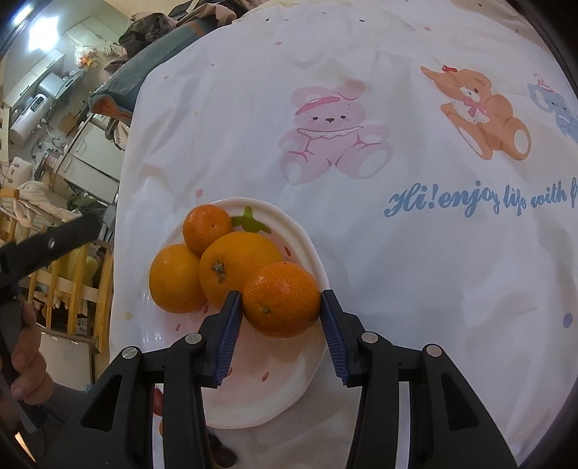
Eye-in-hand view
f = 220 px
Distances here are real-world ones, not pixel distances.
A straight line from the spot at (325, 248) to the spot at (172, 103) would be 37.8cm long.
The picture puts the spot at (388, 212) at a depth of 13.9cm.
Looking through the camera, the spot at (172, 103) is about 31.5cm away.
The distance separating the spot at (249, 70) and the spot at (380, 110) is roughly 25.4cm.
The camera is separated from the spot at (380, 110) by 16.9cm.
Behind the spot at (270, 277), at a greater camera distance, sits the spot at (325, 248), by 4.7cm.
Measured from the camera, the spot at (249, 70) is 29.3cm away.
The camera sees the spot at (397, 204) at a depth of 13.7cm.
